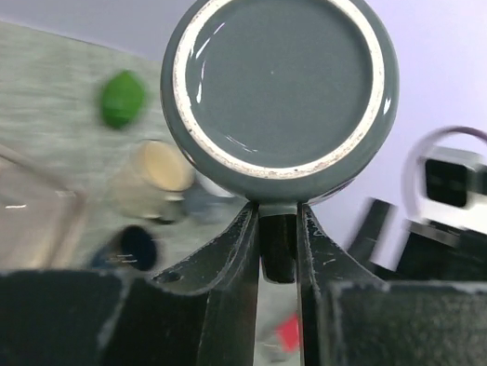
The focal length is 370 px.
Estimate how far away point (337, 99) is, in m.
0.11
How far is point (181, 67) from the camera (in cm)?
11.2
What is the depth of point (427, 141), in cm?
74.5
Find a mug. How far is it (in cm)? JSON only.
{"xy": [279, 78], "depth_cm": 11.4}
